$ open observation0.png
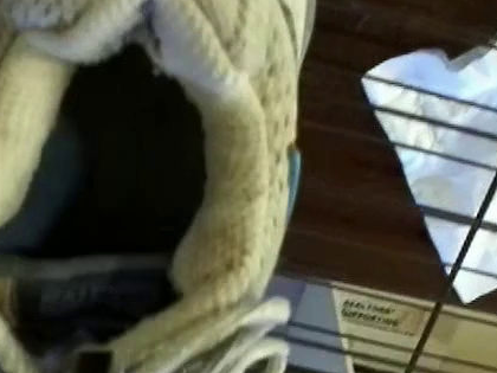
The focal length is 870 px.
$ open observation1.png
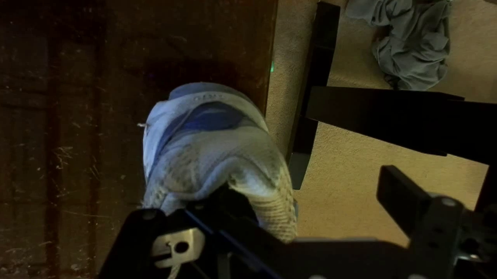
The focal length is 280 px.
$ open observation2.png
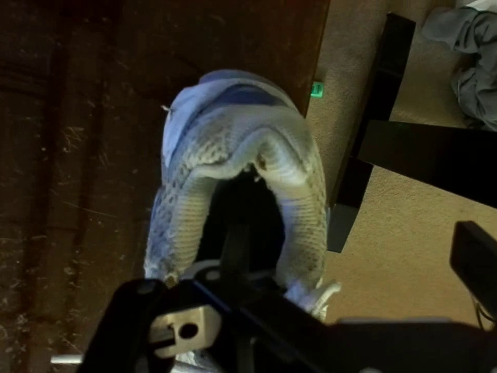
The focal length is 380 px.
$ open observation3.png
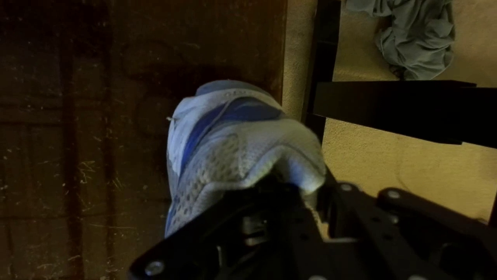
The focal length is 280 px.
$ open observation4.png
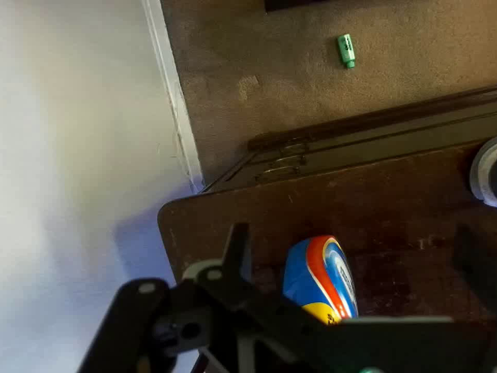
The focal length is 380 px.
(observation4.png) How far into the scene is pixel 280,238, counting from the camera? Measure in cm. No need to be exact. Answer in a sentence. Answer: It's 52 cm away.
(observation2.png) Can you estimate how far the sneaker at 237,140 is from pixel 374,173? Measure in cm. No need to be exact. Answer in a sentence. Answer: They're about 103 cm apart.
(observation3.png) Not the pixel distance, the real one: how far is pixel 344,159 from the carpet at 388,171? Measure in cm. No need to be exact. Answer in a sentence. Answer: They're about 22 cm apart.
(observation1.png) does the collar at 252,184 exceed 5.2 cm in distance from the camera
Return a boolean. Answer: true
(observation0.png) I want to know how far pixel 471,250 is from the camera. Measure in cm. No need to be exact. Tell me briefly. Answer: Approximately 68 cm.
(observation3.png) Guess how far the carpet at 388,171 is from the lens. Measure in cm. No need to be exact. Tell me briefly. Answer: 119 cm, roughly.
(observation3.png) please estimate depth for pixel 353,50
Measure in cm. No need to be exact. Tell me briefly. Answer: 104 cm, roughly.
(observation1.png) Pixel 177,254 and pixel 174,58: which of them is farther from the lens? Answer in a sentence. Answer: The farther one is pixel 174,58.
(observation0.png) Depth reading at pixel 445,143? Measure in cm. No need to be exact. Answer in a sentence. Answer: The camera is 64 cm from pixel 445,143.
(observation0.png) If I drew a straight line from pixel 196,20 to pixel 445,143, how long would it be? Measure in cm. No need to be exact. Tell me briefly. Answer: Straight line: 46 cm.
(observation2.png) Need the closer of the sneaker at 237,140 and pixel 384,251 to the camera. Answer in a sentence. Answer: It's the sneaker at 237,140.
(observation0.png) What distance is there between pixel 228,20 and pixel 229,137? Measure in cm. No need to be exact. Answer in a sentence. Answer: My estimate is 3 cm.
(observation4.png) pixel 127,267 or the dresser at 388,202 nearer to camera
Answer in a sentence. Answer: The dresser at 388,202 is the nearer one.
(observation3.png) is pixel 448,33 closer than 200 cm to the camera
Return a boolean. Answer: true
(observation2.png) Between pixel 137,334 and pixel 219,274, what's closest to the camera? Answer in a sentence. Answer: Pixel 137,334 is closer to the camera.
